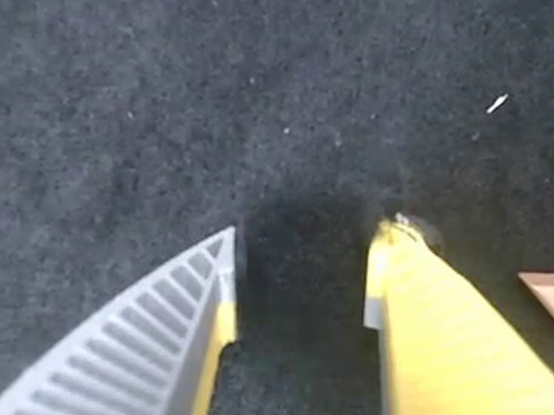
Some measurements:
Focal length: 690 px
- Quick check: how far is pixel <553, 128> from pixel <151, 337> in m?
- 0.080 meters
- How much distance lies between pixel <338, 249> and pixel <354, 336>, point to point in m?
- 0.018 meters
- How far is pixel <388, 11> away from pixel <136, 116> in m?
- 0.048 meters
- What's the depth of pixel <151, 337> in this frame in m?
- 0.102 meters
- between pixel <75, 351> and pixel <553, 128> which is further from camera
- Pixel <553, 128>
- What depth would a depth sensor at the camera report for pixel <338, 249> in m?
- 0.132 meters
